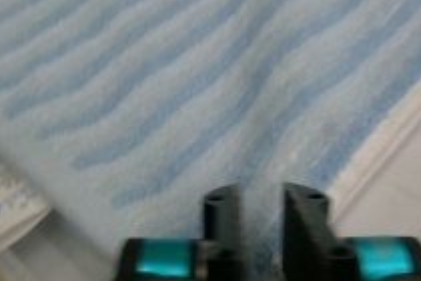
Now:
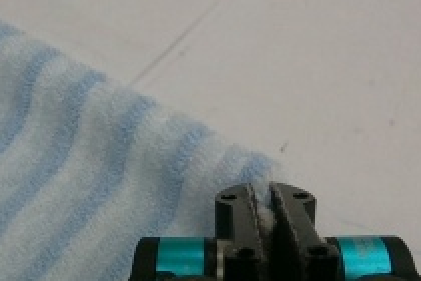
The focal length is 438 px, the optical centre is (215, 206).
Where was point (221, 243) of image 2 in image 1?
on the gripper
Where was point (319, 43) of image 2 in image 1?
out of view
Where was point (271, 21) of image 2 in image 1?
out of view
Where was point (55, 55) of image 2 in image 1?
out of view
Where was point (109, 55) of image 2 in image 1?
out of view
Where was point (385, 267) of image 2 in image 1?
on the gripper
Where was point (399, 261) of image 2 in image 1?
on the gripper
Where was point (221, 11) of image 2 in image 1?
out of view
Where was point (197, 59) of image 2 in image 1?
out of view
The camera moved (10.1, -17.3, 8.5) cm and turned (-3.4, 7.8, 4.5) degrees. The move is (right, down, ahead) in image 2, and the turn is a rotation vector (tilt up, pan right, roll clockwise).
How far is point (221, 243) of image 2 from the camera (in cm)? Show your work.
In image 1: it moves with the camera, so can't triangulate
Depth ≈ 8.3 cm
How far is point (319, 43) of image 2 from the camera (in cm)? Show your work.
In image 1: out of view, so can't triangulate
Depth ≈ 17.1 cm
